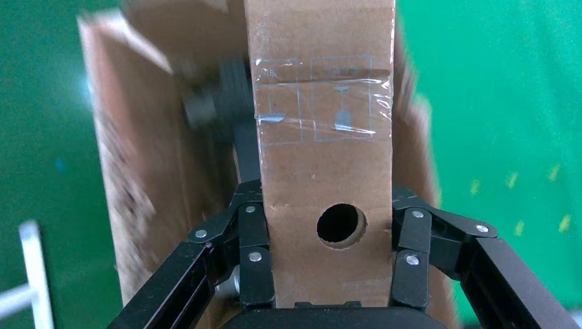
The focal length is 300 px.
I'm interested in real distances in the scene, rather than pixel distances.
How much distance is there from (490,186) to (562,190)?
0.106 m

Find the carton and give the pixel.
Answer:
(144, 172)

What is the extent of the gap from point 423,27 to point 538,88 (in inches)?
7.60

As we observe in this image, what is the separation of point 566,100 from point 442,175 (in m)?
0.208

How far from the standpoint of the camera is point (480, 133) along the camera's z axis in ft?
1.451

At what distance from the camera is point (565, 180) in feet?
1.451

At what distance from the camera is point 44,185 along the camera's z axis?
0.405 metres

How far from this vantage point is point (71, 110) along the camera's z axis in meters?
0.400

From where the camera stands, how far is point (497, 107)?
17.27 inches

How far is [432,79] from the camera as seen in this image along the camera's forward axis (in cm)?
43.7

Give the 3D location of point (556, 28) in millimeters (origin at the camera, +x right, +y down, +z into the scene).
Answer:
(381, -202, 427)

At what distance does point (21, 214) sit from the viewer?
407 mm

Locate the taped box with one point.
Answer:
(323, 136)

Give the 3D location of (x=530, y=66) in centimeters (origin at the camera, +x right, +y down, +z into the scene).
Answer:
(35.0, -15.0, 43.2)

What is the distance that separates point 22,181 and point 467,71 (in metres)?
0.647

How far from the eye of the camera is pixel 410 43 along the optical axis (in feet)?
1.420
